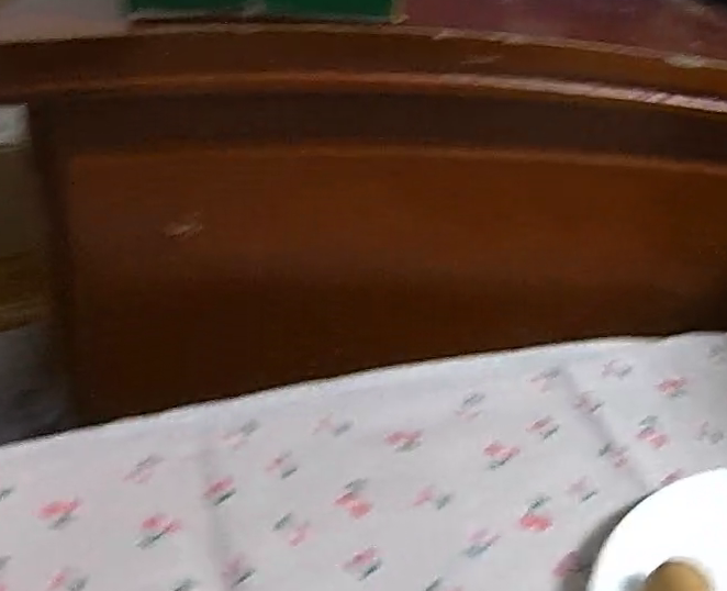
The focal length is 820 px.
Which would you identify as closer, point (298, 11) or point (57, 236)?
point (298, 11)

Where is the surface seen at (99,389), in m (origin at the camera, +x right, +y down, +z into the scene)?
(-0.145, 0.046, 0.428)

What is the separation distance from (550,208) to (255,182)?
5.83 inches

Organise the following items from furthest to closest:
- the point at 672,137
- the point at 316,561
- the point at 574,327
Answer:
the point at 574,327
the point at 672,137
the point at 316,561

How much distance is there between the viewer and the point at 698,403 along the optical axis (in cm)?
40.3

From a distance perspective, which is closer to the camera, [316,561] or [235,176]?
[316,561]

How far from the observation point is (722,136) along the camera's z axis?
0.395 meters

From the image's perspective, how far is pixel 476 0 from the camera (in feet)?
1.312

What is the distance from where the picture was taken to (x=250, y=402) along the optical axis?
14.75 inches

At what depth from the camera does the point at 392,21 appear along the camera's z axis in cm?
33.3

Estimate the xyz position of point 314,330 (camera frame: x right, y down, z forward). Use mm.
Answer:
(-26, 18, 431)

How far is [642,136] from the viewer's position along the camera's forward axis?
39.1cm

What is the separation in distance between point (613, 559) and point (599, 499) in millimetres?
48

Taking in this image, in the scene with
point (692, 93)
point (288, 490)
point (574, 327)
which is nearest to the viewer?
point (288, 490)

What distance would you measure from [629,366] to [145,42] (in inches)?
11.38

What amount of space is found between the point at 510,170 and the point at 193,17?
0.168 metres

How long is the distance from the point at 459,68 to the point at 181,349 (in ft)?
0.654

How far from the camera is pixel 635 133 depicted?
0.389 m

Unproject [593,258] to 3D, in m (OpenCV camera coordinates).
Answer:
(0.123, -0.021, 0.430)

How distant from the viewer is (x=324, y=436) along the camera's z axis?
1.186ft

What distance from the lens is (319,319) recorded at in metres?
0.427

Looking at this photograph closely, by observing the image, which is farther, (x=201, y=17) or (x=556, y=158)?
(x=556, y=158)

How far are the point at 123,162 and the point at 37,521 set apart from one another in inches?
6.26
